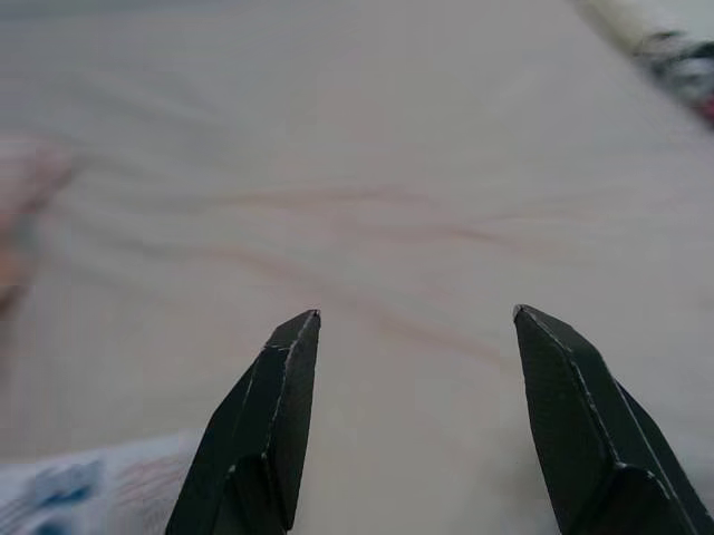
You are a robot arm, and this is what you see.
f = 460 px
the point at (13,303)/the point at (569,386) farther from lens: point at (13,303)
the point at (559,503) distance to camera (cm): 8.0
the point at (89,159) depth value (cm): 51.7
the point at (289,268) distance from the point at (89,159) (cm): 28.4
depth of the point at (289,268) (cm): 43.4
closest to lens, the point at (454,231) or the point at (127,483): point at (127,483)
